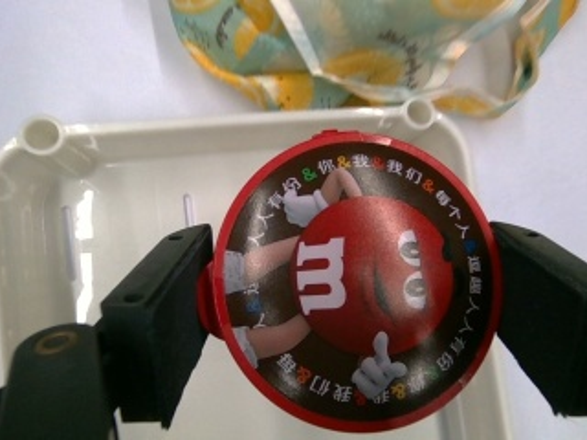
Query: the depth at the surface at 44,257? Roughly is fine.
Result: The camera is 19 cm from the surface at 44,257.
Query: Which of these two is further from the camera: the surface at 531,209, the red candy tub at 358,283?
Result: The surface at 531,209 is farther.
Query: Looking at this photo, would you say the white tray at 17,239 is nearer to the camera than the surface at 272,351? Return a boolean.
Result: False
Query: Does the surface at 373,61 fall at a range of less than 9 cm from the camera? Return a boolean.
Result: False
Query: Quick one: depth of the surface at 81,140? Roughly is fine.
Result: Its depth is about 17 cm.
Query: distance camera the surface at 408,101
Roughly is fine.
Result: About 19 cm.
